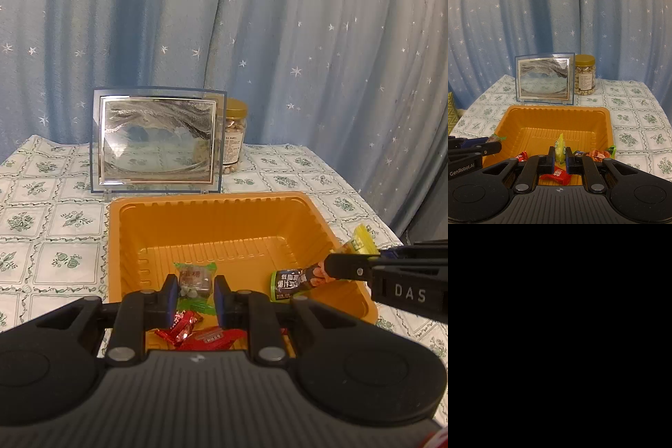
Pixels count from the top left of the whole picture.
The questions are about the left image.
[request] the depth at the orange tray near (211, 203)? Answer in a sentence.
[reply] Along the camera's viewing axis, the orange tray near (211, 203) is 32.0 cm out.
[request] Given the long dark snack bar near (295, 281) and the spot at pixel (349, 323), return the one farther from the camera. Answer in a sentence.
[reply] Of the long dark snack bar near (295, 281) and the spot at pixel (349, 323), the one farther from the camera is the long dark snack bar near (295, 281).
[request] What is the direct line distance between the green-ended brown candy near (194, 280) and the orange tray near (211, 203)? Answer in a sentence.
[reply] The estimated distance from the orange tray near (211, 203) to the green-ended brown candy near (194, 280) is 17.6 cm.
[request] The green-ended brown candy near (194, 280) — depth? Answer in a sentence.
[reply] From the lens, the green-ended brown candy near (194, 280) is about 15.4 cm away.
